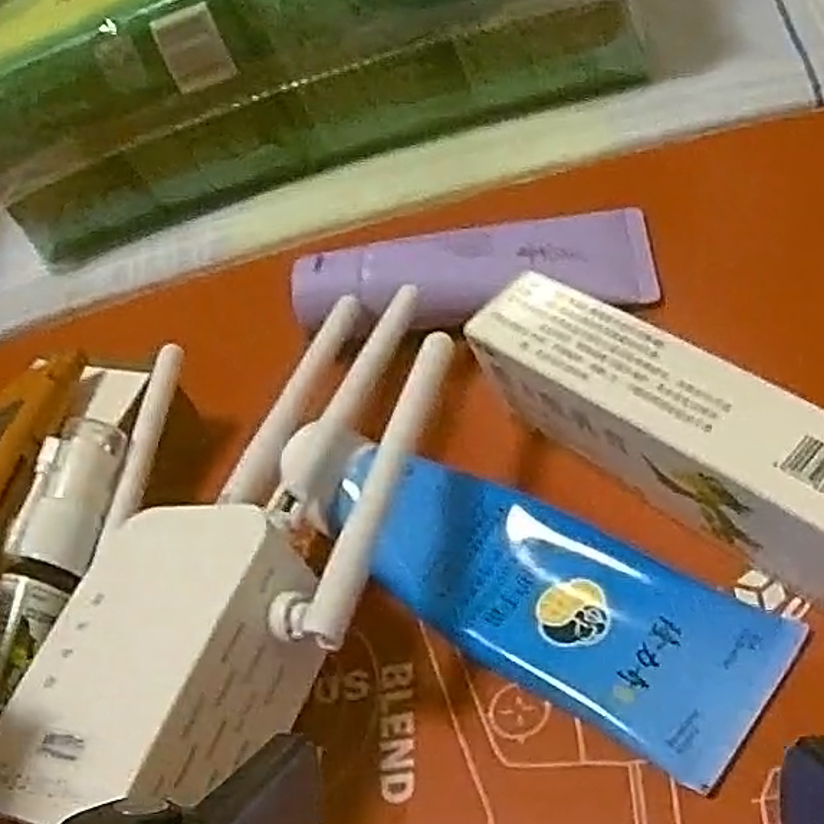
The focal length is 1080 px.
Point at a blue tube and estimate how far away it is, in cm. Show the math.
Position in the image: (613, 636)
Endpoints: (539, 695), (613, 538)
Apparent span = √((613 − 539)² + (695 − 538)²) = 174 px
Actual span ≈ 4.2 cm
Depth = focal length × actual span ÷ apparent span = 1080 × 4.2 ÷ 174 = 26.1 cm
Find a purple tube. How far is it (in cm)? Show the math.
Position in the image: (597, 253)
Endpoints: (293, 296), (651, 255)
Apparent span = √((651 − 293)² + (296 − 255)²) = 360 px
Actual span ≈ 11.1 cm
Depth = focal length × actual span ÷ apparent span = 1080 × 11.1 ÷ 360 = 33.3 cm
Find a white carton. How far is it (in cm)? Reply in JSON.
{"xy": [734, 455], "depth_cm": 23.1}
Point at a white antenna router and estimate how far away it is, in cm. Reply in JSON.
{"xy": [190, 649], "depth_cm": 21.2}
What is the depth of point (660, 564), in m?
0.255
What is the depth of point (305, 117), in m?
0.375
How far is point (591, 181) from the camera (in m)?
0.359
